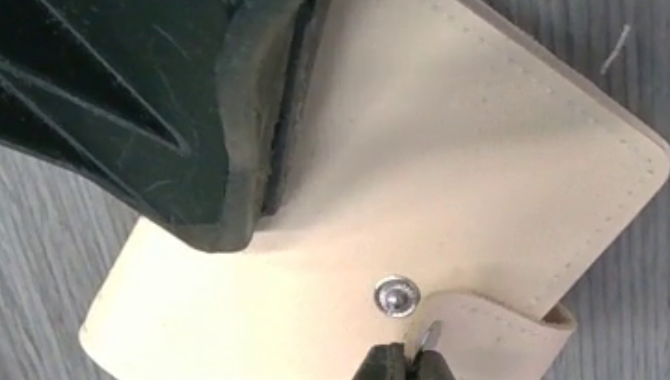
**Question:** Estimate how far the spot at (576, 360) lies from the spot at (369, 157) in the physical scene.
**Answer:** 2.7 in

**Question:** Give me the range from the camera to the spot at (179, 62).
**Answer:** 4.0 in

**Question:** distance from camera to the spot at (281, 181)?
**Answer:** 5.7 in

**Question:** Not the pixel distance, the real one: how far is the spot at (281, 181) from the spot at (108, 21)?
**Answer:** 2.0 in

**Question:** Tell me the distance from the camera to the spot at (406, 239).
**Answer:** 5.9 in

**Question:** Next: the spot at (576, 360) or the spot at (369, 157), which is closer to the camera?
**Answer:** The spot at (369, 157)

